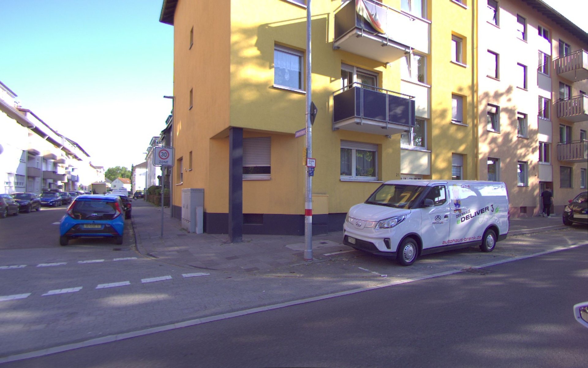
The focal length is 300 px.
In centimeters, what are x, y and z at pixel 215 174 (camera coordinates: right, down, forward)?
(-293, -41, 1091)

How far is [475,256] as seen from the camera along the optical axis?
7658mm

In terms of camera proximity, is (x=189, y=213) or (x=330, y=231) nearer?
(x=330, y=231)

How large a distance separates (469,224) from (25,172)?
45849mm

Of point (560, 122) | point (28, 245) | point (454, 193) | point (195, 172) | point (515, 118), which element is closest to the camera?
point (454, 193)

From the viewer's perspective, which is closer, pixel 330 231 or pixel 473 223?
pixel 473 223

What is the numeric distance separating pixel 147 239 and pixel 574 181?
1118 inches

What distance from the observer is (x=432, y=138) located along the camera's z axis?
13.7 m

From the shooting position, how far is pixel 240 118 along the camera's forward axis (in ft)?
29.7

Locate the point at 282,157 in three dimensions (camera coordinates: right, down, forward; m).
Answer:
(-0.47, -0.95, 10.30)

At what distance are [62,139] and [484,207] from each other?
72.5m

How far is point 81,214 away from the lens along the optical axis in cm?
890

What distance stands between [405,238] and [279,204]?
4721 mm

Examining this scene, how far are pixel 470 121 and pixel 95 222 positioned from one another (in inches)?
656

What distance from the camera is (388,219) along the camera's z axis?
6.85 meters

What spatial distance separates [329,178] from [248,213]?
316 centimetres

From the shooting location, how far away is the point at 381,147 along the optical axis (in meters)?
12.0

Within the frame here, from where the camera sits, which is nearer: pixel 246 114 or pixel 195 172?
pixel 246 114

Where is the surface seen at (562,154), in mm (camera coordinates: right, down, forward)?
(17719, -2059, 20068)

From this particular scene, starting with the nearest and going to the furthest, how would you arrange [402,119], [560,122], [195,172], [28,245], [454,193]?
[454,193] → [28,245] → [402,119] → [195,172] → [560,122]

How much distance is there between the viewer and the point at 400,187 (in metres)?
7.61

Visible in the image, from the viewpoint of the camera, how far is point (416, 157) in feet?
43.5

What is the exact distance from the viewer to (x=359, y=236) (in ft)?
22.7
